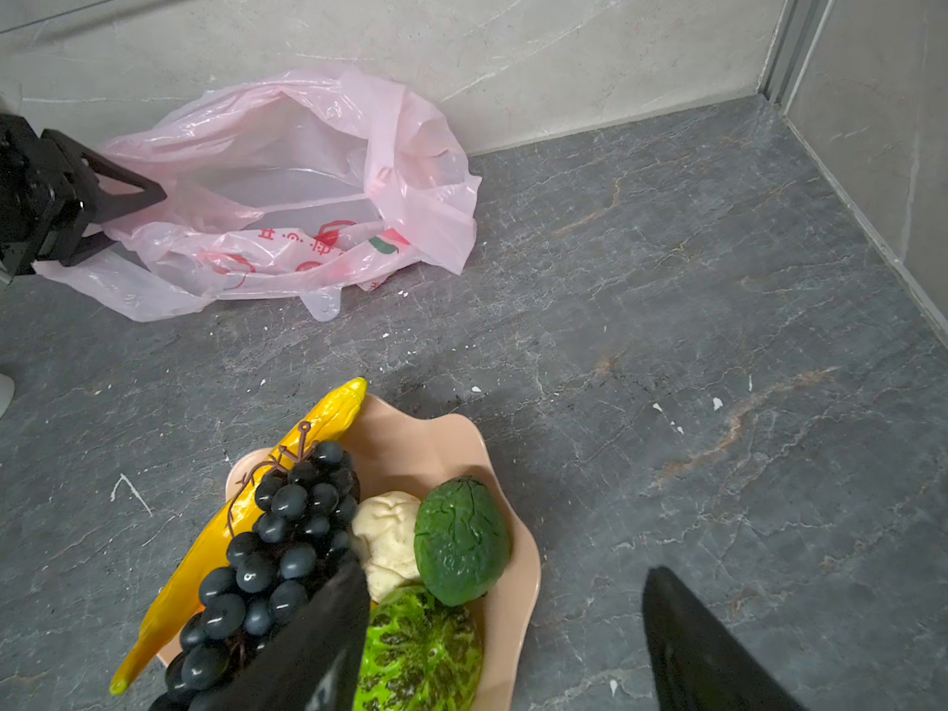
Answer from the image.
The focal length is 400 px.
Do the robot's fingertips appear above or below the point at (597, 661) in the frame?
Above.

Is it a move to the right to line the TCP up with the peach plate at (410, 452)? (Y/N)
N.

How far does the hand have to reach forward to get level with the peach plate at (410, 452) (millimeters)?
192

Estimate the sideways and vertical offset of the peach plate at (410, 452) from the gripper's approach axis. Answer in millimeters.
74 left / 121 down

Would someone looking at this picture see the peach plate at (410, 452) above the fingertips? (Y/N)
Y.

